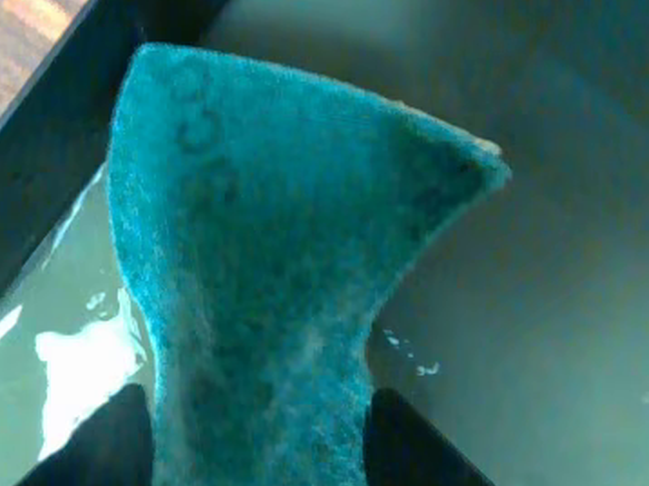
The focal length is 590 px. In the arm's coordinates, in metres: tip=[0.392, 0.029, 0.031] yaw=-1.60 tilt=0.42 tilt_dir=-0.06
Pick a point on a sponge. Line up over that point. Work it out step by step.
Sponge: pixel (272, 247)
Going straight down, the gripper lands at: (252, 417)
Offset right in the image ≈ 0.002 m
Offset up in the image ≈ 0.028 m
Image right, in the arm's axes = (cos(yaw), sin(yaw)) = (cos(-1.60), sin(-1.60)) = (-0.029, -1.000)
Image up, in the arm's axes = (-sin(yaw), cos(yaw)) = (1.000, -0.029)
Move = offset right × image right + offset up × image up = 0.002 × (-0.029, -1.000) + 0.028 × (1.000, -0.029) = (0.028, -0.003) m
Goal = tip + move = (0.392, 0.029) + (0.028, -0.003) = (0.420, 0.026) m
Length of the move = √(0.028² + (-0.003)²) = 0.028 m
Lined up before moving (within 0.02 m)? 0.028 ≥ 0.02, so no
